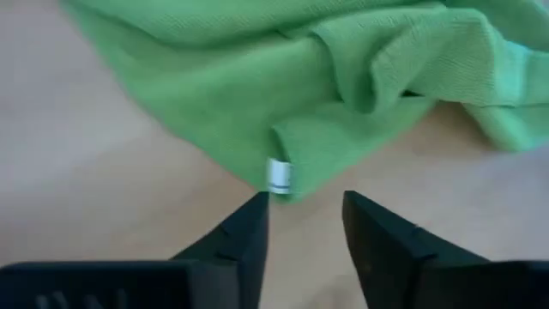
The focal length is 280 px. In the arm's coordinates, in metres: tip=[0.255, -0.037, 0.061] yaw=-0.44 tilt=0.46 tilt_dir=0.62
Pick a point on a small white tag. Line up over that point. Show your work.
Small white tag: pixel (279, 167)
Going straight down, the gripper lands at: (267, 191)
Error right in the image: about 0.004 m
Error up in the image: about 0.015 m
Image right, in the arm's axes = (cos(yaw), sin(yaw)) = (cos(-0.44), sin(-0.44)) = (0.905, -0.426)
Image up, in the arm's axes = (-sin(yaw), cos(yaw)) = (0.426, 0.905)
Move = error right * image right + error up * image up = 0.004 * (0.905, -0.426) + 0.015 * (0.426, 0.905) = (0.010, 0.012) m
New position = tip + move = (0.255, -0.037) + (0.010, 0.012) = (0.265, -0.025) m
Distance to move = sqrt(0.010^2 + 0.012^2) = 0.016 m
Lined up before the move (within 0.02 m)? 0.016 < 0.02, so yes
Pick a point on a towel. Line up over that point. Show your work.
Towel: pixel (292, 81)
Going straight down, the gripper lands at: (267, 191)
Error right in the image: about 0.011 m
Error up in the image: about 0.066 m
Image right, in the arm's axes = (cos(yaw), sin(yaw)) = (cos(-0.44), sin(-0.44)) = (0.905, -0.426)
Image up, in the arm's axes = (-sin(yaw), cos(yaw)) = (0.426, 0.905)
Move = error right * image right + error up * image up = 0.011 * (0.905, -0.426) + 0.066 * (0.426, 0.905) = (0.038, 0.055) m
New position = tip + move = (0.255, -0.037) + (0.038, 0.055) = (0.293, 0.018) m
Distance to move = sqrt(0.038^2 + 0.055^2) = 0.067 m
Lined up before the move (within 0.02 m)? 0.067 >= 0.02, so no
